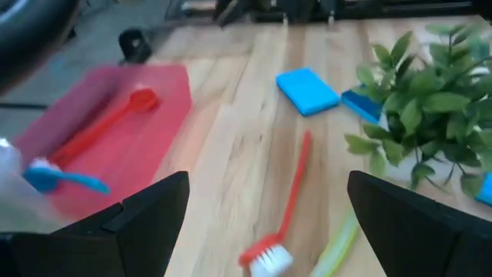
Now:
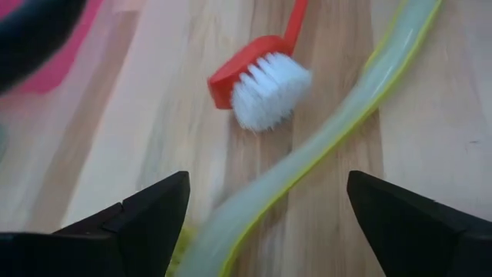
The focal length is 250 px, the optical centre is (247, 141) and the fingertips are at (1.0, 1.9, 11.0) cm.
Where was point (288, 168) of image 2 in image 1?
out of view
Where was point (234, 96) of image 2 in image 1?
[252, 267]
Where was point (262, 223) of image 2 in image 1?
out of view
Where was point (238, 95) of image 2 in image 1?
[255, 268]
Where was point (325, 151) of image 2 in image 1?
out of view
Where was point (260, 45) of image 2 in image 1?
[268, 241]
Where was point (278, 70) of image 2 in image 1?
[277, 257]
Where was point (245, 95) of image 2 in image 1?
[259, 268]
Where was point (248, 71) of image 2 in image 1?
[261, 255]
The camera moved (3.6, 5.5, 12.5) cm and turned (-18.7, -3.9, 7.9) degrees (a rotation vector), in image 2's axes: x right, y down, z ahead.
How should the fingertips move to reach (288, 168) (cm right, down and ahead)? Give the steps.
Same point in image 1: out of view, so can't triangulate
Depth ≈ 12.1 cm
Right of the camera = (x − centre x) × depth ÷ focal length = (288 − 247) × 12.1 ÷ 250 = 2.0 cm
Down from the camera = (y − centre y) × depth ÷ focal length = (168 − 141) × 12.1 ÷ 250 = 1.3 cm
From the fingertips = (right, down, depth) − fingertips = (2.0, 1.3, 12.1) − (1.0, 1.9, 11.0) = (1.0, -0.6, 1.1) cm
If I closed now, would that point be between the fingertips? maybe
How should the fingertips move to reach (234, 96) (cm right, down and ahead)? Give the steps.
Same point in image 1: (252, 267)
Lens distortion: small
With the camera's turn undone = (252, 267) rotated by (18.7, 3.9, -7.9) degrees = (278, 174)
Disparity in y = 174 − 96 = 78 px
Pixels from centre = 174 − 141 = 33 px
Depth = (focal length × move down − pixels from centre × move ahead) ÷ disparity = (250 × 5.5 − 33 × 12.5) ÷ 78 = (1375 − 412.5) ÷ 78 = 962.5 ÷ 78 = 12.3 cm
Right of the camera = (x − centre x) × depth ÷ focal length = (234 − 247) × 12.3 ÷ 250 = -0.6 cm
Down from the camera = (y − centre y) × depth ÷ focal length = (96 − 141) × 12.3 ÷ 250 = -2.2 cm
From the fingertips = (right, down, depth) − fingertips = (-0.6, -2.2, 12.3) − (1.0, 1.9, 11.0) = (-1.6, -4.1, 1.3) cm
If I closed now, would that point be between the fingertips? no
